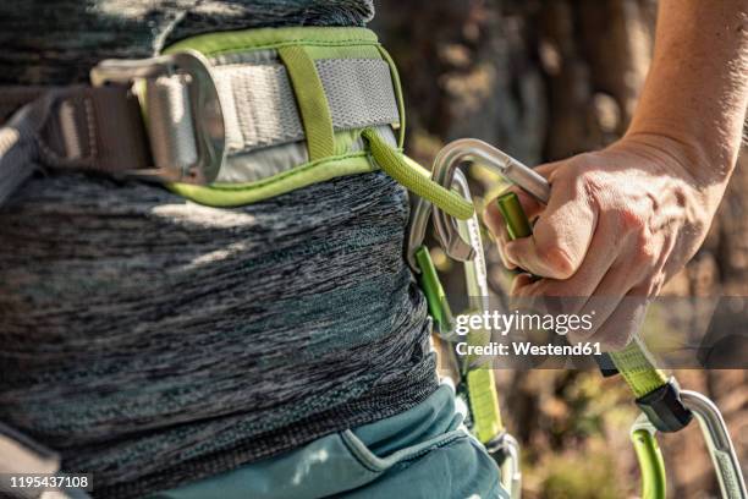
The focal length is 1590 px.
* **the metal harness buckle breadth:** 6.2 cm
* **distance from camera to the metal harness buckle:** 80.5 cm
